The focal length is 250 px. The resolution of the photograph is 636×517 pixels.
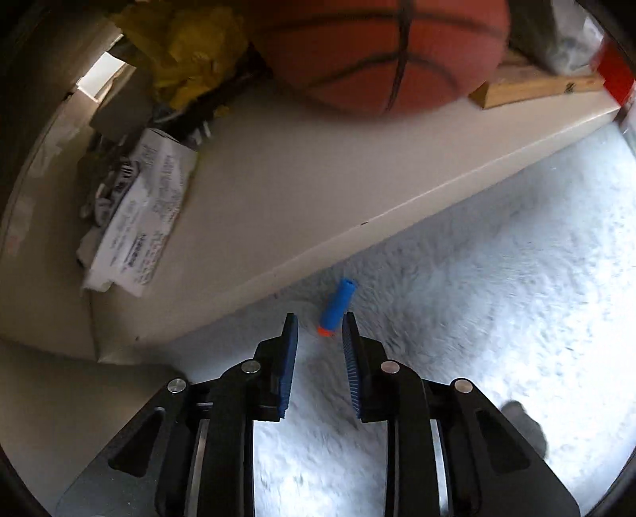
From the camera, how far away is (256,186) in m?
0.126

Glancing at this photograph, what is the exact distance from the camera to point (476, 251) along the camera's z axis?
158 mm

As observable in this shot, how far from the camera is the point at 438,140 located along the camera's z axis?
110mm

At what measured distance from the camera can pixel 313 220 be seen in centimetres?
11.8

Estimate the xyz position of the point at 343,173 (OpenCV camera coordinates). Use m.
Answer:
(0.013, -0.045, 0.118)

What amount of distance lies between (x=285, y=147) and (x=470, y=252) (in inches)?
5.82

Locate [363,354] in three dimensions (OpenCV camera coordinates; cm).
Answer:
(1.7, 3.4, 8.4)

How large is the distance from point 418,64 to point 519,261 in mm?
168

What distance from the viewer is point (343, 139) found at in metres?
0.120

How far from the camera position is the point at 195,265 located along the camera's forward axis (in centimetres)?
12.7

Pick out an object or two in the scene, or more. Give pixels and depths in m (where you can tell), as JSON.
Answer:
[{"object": "pale fluffy rug", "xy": [477, 298]}, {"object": "wooden block", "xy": [533, 87]}, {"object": "low white shelf", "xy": [298, 198], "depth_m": 0.120}, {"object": "basketball", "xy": [381, 52]}]

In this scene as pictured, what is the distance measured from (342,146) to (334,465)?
0.746 ft

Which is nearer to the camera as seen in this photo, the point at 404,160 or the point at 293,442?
the point at 404,160

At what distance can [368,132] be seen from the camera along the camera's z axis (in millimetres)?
118

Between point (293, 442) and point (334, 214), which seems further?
point (293, 442)

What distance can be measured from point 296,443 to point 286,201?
181 millimetres

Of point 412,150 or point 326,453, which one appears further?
point 326,453

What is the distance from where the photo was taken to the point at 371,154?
11.6 centimetres
